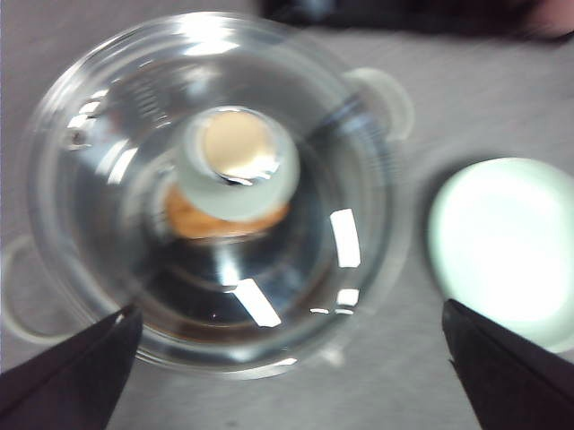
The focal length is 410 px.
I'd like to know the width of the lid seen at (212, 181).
About 23.5 cm.
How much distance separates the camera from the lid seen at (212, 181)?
About 22.0 cm.
